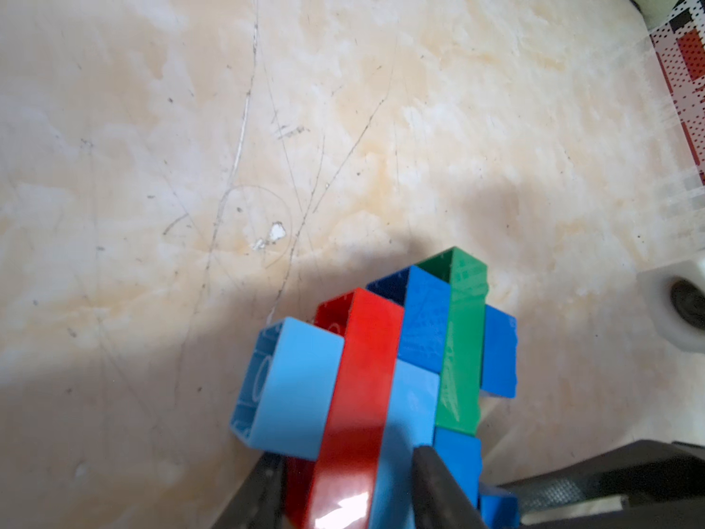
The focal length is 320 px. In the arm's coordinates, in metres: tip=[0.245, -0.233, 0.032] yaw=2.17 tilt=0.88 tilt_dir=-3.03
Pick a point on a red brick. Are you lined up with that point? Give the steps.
Red brick: pixel (360, 377)
Spot straight below the gripper: (347, 464)
Gap right in the picture ≈ -0.001 m
Gap up in the picture ≈ 0.024 m
Picture right, in the arm's axes = (cos(yaw), sin(yaw)) = (cos(2.17), sin(2.17)) = (-0.564, 0.826)
Picture up, in the arm's axes = (-sin(yaw), cos(yaw)) = (-0.826, -0.564)
Move = gap right · picture right + gap up · picture up = -0.001 · (-0.564, 0.826) + 0.024 · (-0.826, -0.564) = (-0.019, -0.014) m
Goal = tip + move = (0.245, -0.233) + (-0.019, -0.014) = (0.226, -0.247) m
Distance to move = √((-0.019)² + (-0.014)²) = 0.024 m
Lined up (within 0.02 m)? 0.024 ≥ 0.02, so no
